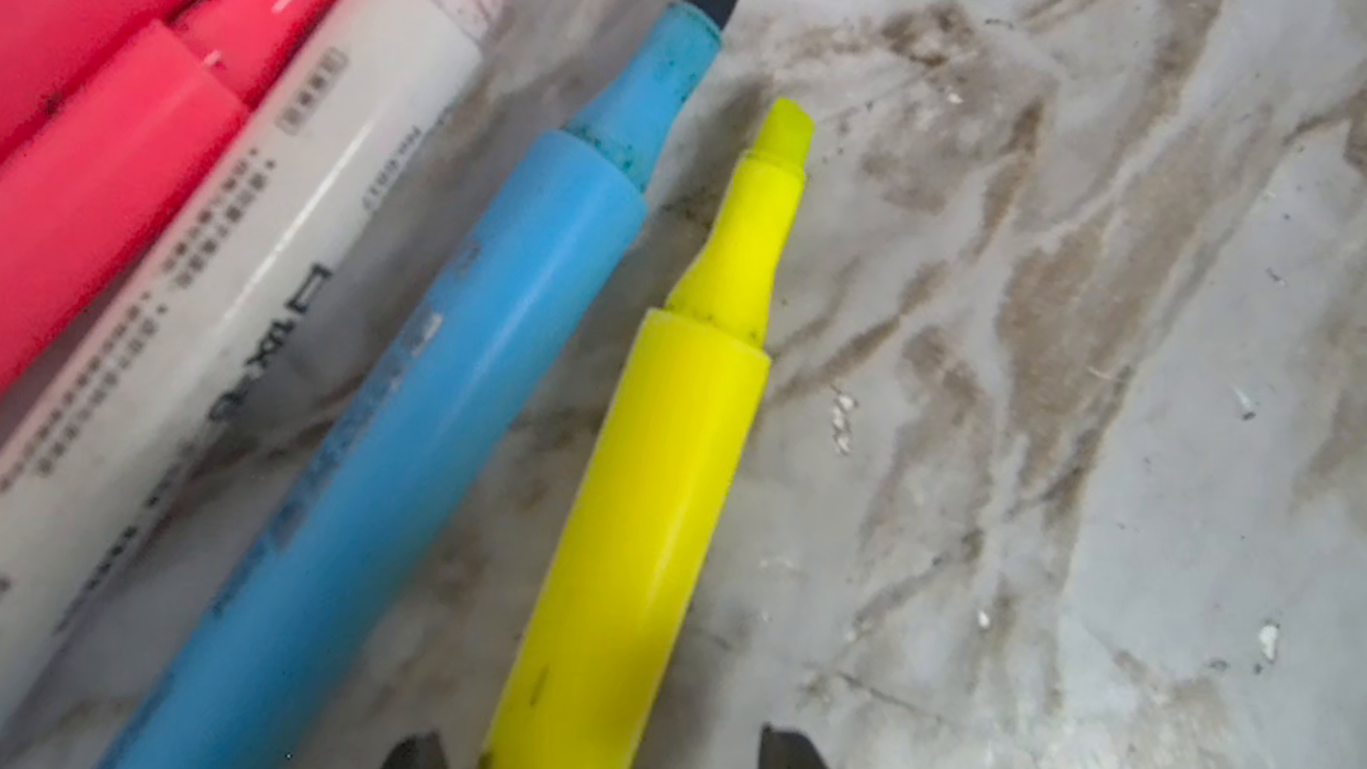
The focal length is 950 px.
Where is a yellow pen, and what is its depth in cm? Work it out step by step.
Pixel: (641, 485)
Endpoints: (555, 557), (688, 605)
Apparent size = √((688 − 555)² + (605 − 557)²) = 141 px
Physical size ≈ 1.4 cm
Depth = focal length × physical size ÷ apparent size = 950 × 1.4 ÷ 141 = 9.4 cm
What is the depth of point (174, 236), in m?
0.10
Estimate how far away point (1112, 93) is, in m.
0.12
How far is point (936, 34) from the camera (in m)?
0.12
